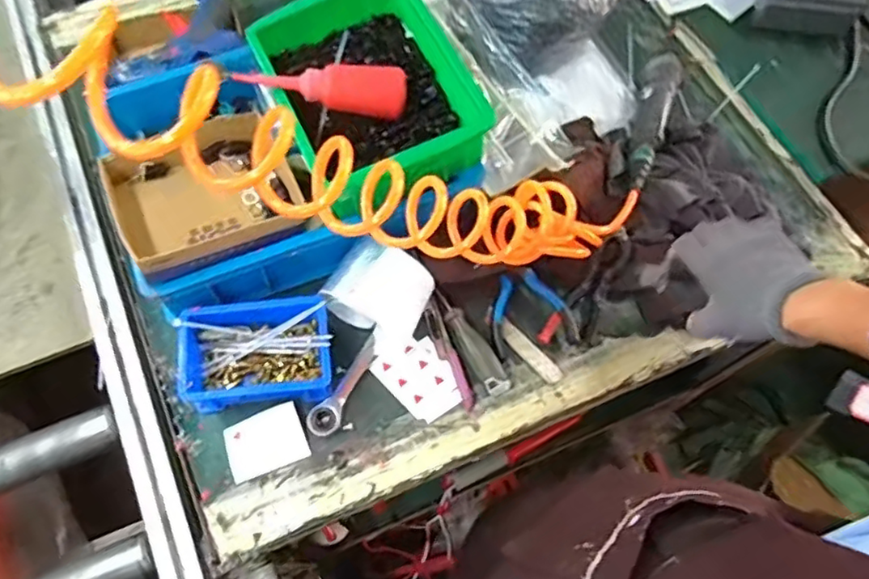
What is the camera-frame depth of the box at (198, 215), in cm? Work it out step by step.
Opposite edges: (117, 226), (289, 166)
True size parallel to the image plane ≈ 18.9 cm
Size in pixels = √((289 - 117)² + (226 - 166)²) = 182 px
Focal length ≈ 610 px
Distance from the camera = focal length × true size / size in pixels = 610 × 18.9 / 182 = 63.3 cm
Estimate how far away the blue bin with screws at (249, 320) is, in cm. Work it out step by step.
Opposite edges: (178, 357), (332, 357)
True size parallel to the image plane ≈ 15.8 cm
Size in pixels = 332 - 178 = 154 px
Distance from the camera = focal length × true size / size in pixels = 610 × 15.8 / 154 = 62.6 cm
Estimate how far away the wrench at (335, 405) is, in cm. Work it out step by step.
Opposite edges: (375, 341), (307, 428)
True size parallel to the image plane ≈ 11.6 cm
Size in pixels = √((375 - 307)² + (428 - 341)²) = 110 px
Distance from the camera = focal length × true size / size in pixels = 610 × 11.6 / 110 = 64.3 cm
